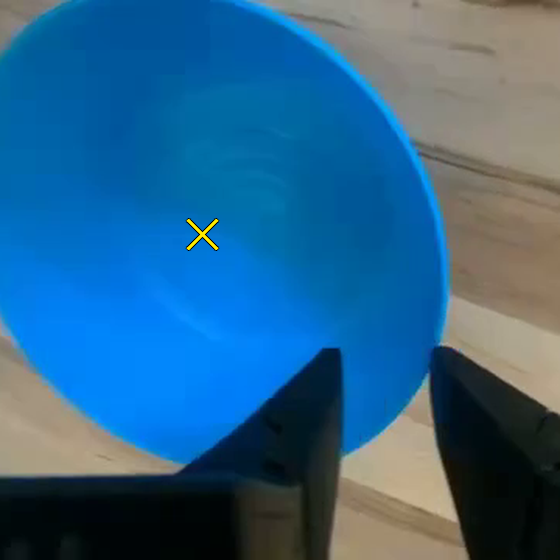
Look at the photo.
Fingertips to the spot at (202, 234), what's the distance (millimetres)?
80 mm.
